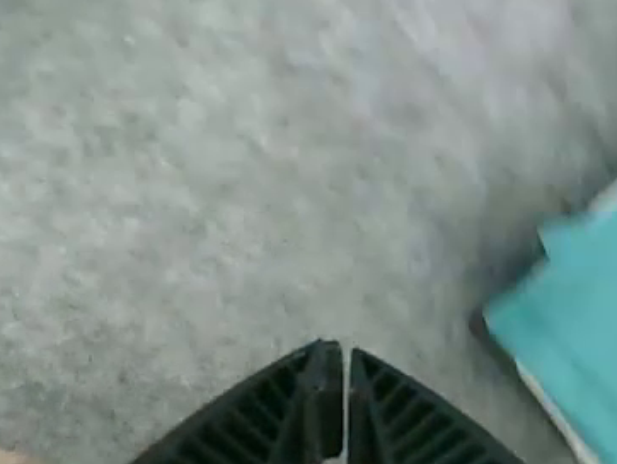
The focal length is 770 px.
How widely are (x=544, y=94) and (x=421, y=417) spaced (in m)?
0.151

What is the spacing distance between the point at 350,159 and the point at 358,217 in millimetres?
18

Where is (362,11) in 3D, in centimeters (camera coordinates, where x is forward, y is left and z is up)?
(22.7, -1.6, 6.5)

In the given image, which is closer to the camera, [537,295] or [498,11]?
[537,295]

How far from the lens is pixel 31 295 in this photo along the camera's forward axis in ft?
0.742

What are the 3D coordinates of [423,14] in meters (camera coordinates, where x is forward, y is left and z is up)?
(0.229, -0.034, 0.065)

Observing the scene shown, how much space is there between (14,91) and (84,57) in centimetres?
2.0

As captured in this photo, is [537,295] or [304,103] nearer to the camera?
[537,295]

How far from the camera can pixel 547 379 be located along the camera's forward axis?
0.190 metres

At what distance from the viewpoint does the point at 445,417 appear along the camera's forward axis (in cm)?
11.1

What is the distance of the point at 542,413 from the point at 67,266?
0.507ft

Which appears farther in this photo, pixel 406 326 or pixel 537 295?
pixel 406 326

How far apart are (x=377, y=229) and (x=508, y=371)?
2.53 inches

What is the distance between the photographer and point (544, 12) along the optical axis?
23.2 cm

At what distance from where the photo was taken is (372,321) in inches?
9.34

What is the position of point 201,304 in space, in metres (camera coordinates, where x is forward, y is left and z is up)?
(0.231, 0.031, -0.021)

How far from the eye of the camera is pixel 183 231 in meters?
0.229

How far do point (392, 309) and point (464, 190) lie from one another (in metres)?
0.043

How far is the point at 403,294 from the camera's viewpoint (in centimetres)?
23.7

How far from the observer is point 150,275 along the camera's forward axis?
0.229m

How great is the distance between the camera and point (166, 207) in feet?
0.746
